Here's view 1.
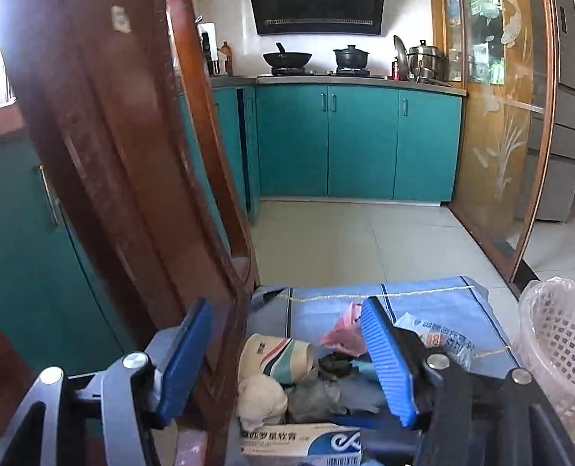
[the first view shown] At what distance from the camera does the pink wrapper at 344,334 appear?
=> 0.345 m
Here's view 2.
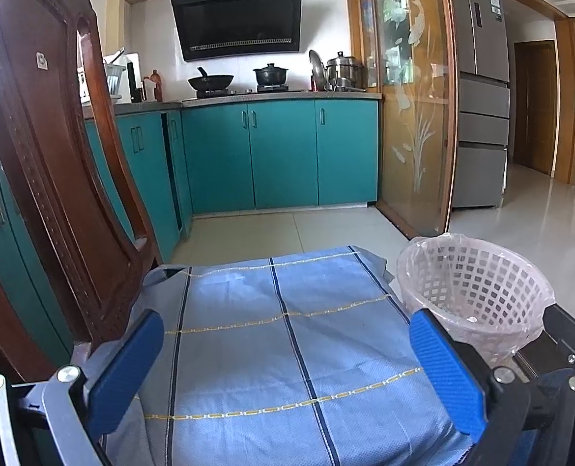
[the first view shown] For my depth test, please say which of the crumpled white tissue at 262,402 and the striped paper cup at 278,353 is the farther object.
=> The striped paper cup
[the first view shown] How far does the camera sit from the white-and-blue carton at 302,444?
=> 0.249 m
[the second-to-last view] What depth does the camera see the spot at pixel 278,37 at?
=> 1.829 m
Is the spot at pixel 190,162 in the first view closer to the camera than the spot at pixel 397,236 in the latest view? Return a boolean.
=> True
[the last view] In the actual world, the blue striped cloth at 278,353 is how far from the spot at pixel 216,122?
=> 1.639 m
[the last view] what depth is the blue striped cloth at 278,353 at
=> 0.364 m
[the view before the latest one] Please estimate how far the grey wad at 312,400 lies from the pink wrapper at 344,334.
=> 0.093 m
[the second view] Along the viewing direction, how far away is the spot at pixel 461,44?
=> 1.450 m
